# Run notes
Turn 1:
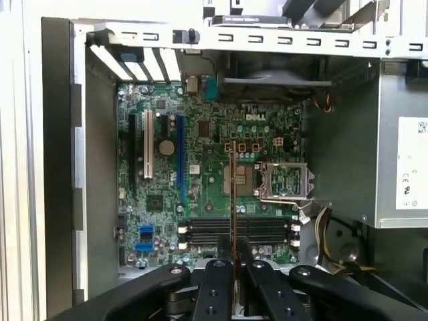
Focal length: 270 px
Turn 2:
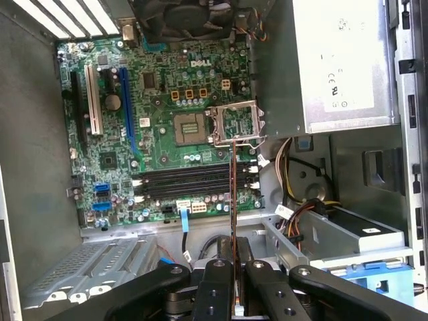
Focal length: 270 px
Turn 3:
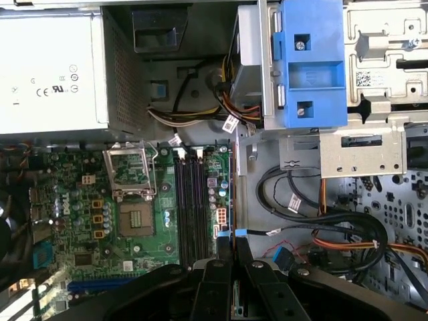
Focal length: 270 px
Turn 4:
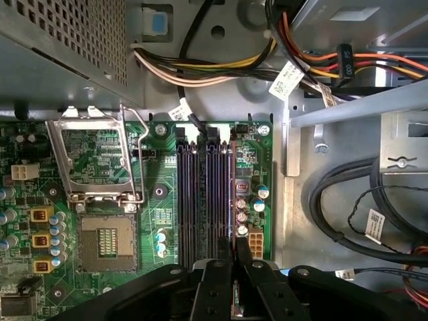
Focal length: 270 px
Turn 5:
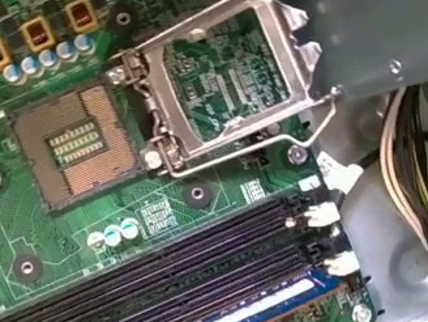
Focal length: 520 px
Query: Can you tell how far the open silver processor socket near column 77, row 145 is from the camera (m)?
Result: It's about 0.202 m away.
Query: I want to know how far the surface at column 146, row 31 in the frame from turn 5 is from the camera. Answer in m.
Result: Depth: 0.206 m.
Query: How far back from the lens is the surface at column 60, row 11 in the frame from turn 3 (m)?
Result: That's 0.173 m.
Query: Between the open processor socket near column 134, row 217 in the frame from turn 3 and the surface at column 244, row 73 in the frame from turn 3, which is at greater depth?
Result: The more distant is the open processor socket near column 134, row 217 in the frame from turn 3.
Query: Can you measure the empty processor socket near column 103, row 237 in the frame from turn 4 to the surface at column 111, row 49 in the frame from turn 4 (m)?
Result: About 0.128 m.
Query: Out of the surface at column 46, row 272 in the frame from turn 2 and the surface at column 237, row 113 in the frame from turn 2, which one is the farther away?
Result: Probably the surface at column 237, row 113 in the frame from turn 2.
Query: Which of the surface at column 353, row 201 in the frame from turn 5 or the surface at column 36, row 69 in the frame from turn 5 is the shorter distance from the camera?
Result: Going with the surface at column 36, row 69 in the frame from turn 5.
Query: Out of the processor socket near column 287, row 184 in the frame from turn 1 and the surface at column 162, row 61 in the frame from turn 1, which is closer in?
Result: That's the surface at column 162, row 61 in the frame from turn 1.
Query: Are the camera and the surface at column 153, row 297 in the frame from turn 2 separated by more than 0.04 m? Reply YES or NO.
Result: YES
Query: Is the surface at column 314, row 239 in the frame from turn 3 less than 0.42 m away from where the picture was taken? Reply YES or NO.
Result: YES
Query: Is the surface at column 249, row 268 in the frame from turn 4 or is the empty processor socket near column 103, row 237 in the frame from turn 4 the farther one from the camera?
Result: It would be the empty processor socket near column 103, row 237 in the frame from turn 4.
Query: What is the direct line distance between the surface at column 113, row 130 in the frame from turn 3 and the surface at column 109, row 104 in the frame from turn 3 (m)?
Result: Approximately 0.021 m.
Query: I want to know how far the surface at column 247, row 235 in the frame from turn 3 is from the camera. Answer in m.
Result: About 0.343 m from the camera.
